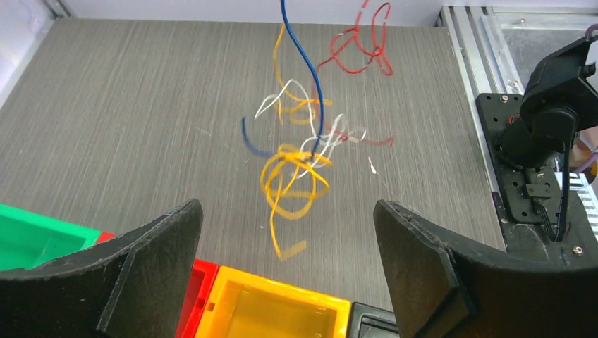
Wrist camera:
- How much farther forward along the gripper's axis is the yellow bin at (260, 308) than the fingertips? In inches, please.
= 0.5
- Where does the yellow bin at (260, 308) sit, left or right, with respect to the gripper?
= left
